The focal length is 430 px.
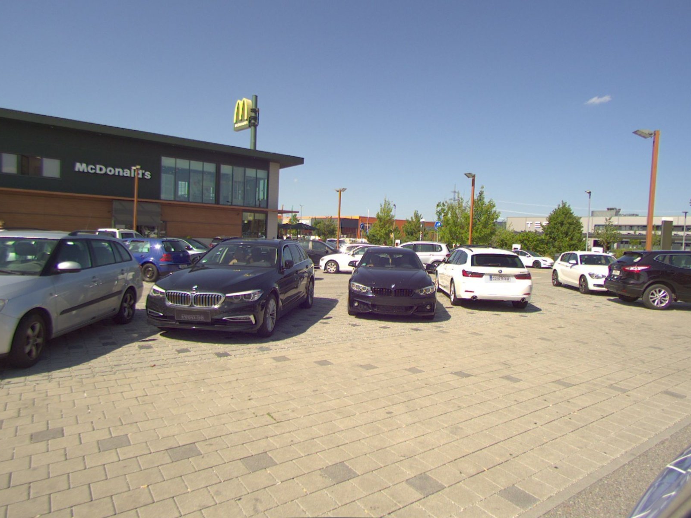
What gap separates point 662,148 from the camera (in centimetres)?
1632

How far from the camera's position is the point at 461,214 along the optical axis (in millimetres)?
30098

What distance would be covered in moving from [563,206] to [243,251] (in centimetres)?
4036

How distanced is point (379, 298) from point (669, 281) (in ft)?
29.1

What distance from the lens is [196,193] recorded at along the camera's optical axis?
41.5 metres

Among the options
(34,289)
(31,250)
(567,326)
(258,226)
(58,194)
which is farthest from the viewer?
(258,226)

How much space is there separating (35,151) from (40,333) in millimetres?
34204

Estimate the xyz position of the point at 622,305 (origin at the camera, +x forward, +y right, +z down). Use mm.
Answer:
(11668, 7433, 1211)

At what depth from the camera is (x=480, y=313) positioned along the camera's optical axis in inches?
382

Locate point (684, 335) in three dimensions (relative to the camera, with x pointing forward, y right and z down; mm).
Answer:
(8069, 6248, 1352)

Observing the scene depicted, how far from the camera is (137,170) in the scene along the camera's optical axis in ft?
96.2

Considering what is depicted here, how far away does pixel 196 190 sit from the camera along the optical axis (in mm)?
41494

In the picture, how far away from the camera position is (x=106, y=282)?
247 inches

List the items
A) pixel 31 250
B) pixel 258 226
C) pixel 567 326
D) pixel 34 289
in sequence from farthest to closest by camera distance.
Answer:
pixel 258 226
pixel 567 326
pixel 31 250
pixel 34 289

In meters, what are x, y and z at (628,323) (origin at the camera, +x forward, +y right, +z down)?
(9.05, 5.87, 1.28)

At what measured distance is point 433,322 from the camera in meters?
8.35

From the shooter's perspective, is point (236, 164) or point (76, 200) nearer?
point (76, 200)

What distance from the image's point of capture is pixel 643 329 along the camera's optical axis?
848 centimetres

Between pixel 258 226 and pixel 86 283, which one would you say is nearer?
pixel 86 283

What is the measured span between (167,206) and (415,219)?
3357 centimetres

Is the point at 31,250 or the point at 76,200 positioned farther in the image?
the point at 76,200

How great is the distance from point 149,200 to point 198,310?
1285 inches

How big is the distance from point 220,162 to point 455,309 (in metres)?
34.5
